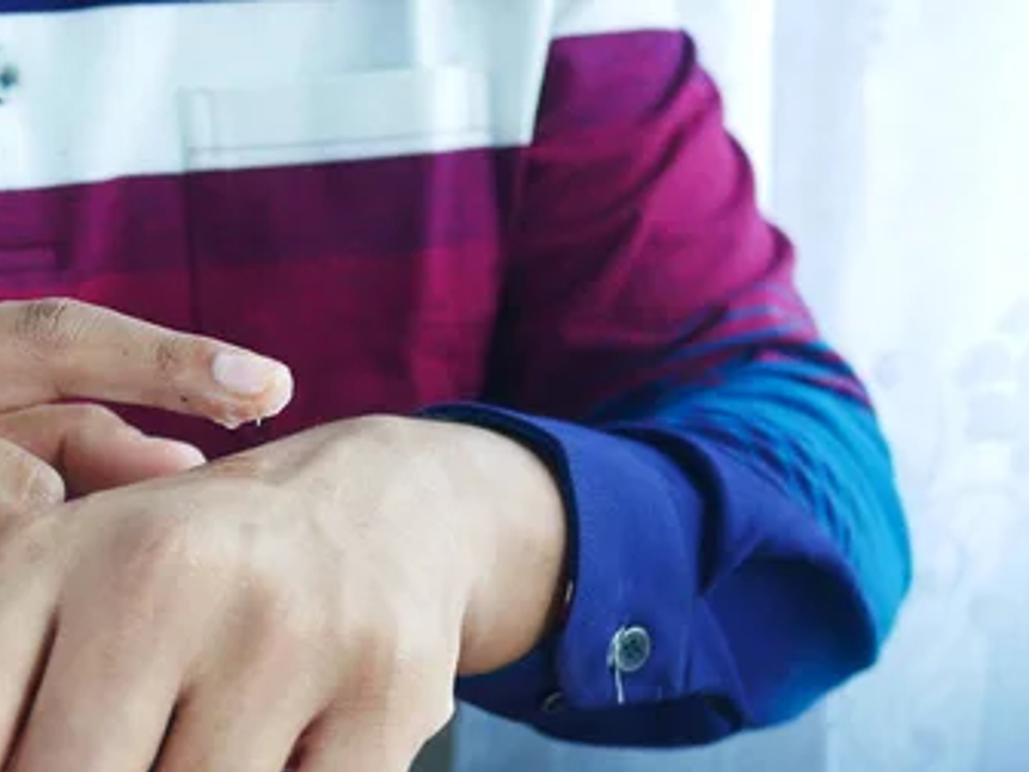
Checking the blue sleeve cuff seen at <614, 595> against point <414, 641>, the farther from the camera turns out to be the blue sleeve cuff seen at <614, 595>.
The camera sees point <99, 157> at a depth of 98.6 centimetres.
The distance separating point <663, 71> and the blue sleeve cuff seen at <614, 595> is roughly 31.6 centimetres.
